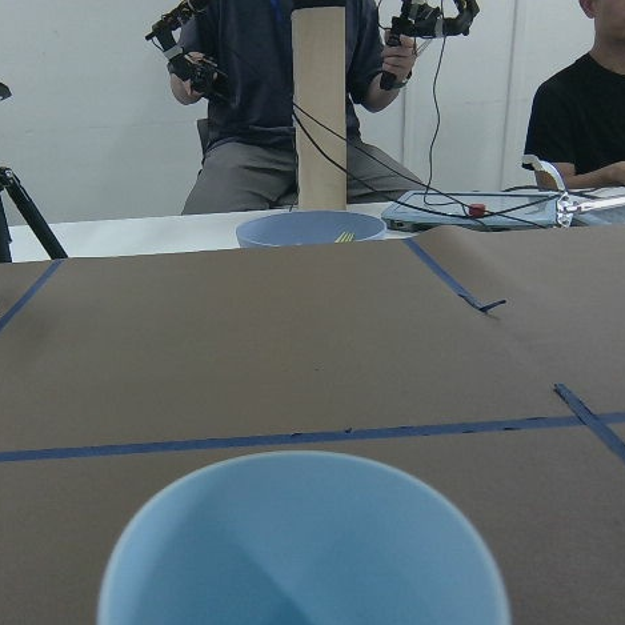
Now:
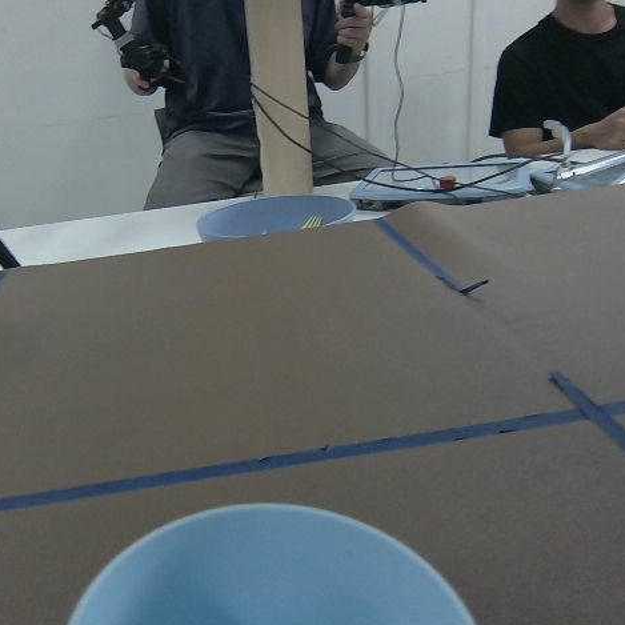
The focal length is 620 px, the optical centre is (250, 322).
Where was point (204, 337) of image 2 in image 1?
[243, 331]
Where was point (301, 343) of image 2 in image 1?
[332, 342]
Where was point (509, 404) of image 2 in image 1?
[515, 407]
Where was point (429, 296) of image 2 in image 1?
[451, 311]
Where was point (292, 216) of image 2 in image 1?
[326, 230]
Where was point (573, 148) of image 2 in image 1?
[605, 185]
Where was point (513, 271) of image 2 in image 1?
[531, 294]
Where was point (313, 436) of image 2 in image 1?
[340, 420]
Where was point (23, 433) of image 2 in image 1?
[84, 399]
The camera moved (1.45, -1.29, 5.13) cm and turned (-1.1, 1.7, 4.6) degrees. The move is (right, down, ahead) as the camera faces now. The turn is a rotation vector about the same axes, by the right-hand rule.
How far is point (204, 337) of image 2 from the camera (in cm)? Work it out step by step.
Same point in image 1: (243, 331)
Lens distortion: small
With the camera's turn undone = (243, 331) rotated by (1.1, -1.7, -4.6) degrees = (225, 320)
Disparity in x = 225 − 204 = 21 px
Pixels from centre = 225 − 250 = -25 px
Depth = (focal length × move right − pixels from centre × move ahead) / disparity = (620 × 1.45 − (-25) × 5.13) / 21 = (899 − (-128.25)) / 21 = 1027.25 / 21 = 48.9 cm
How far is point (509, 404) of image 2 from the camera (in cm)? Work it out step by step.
Same point in image 1: (515, 407)
Lens distortion: small
With the camera's turn undone = (515, 407) rotated by (1.1, -1.7, -4.6) degrees = (498, 373)
Disparity in y = 373 − 404 = -31 px
Pixels from centre = 373 − 322 = 51 px
Depth = (focal length × move down − pixels from centre × move ahead) / disparity = (620 × (-1.29) − 51 × 5.13) / (-31) = (-799.8 − 261.63) / (-31) = -1061.43 / (-31) = 34.2 cm
